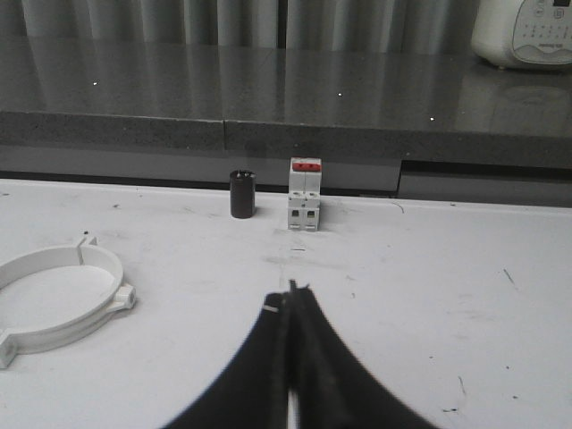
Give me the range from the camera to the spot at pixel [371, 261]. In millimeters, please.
Roughly 455 mm.
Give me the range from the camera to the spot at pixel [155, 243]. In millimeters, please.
Roughly 476 mm.
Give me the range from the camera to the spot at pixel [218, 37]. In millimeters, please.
Roughly 1151 mm.
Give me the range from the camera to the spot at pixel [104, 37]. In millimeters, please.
Roughly 1157 mm.
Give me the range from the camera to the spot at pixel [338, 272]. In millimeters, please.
Roughly 437 mm.
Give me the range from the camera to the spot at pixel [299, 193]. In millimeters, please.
Roughly 493 mm.
